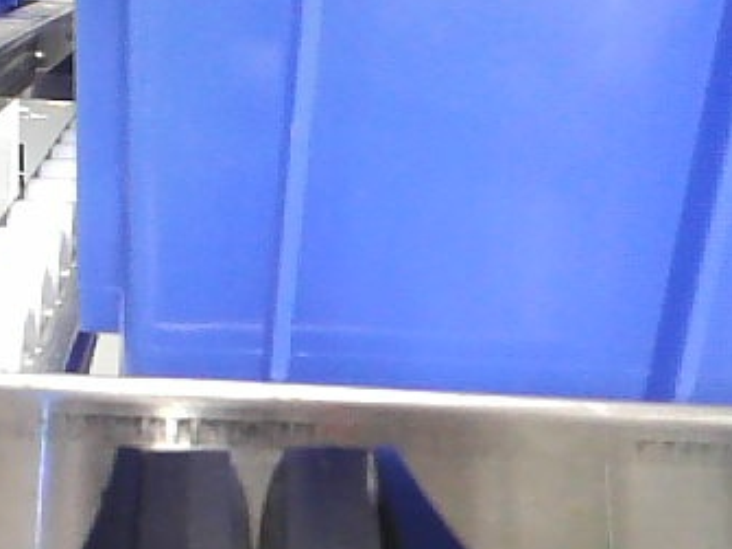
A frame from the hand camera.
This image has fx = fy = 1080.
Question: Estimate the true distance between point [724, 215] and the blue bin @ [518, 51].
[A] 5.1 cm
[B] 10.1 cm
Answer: [A] 5.1 cm

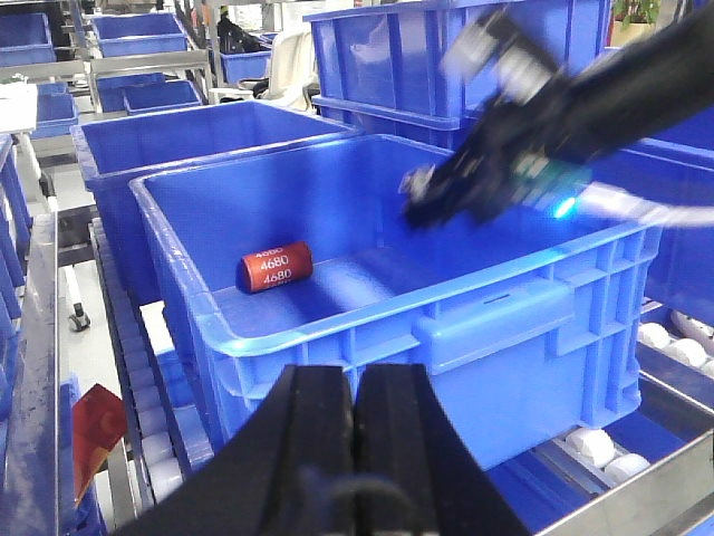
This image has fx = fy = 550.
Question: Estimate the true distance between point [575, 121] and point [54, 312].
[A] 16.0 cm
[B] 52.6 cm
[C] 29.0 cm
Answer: [B] 52.6 cm

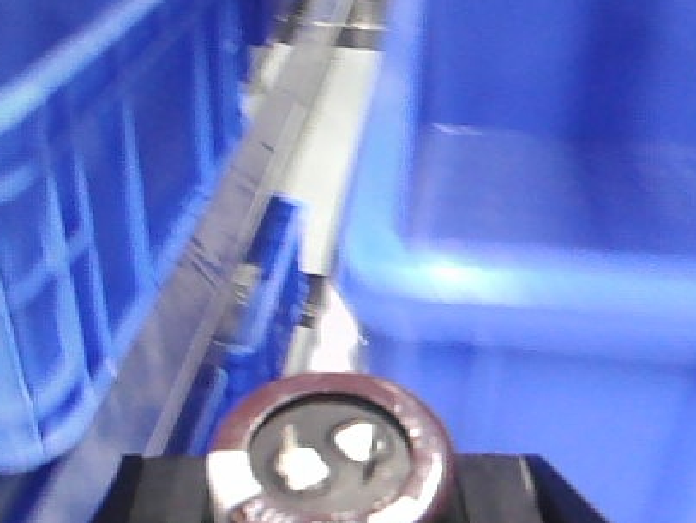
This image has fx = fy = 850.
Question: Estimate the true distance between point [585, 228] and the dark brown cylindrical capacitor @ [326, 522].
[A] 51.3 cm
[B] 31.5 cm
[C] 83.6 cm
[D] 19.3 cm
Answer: [A] 51.3 cm

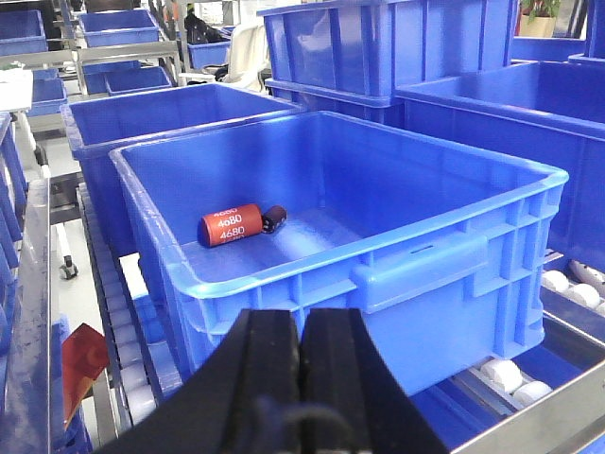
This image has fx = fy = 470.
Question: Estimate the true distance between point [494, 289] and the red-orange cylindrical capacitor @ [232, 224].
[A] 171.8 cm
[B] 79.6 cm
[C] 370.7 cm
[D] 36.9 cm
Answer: [D] 36.9 cm

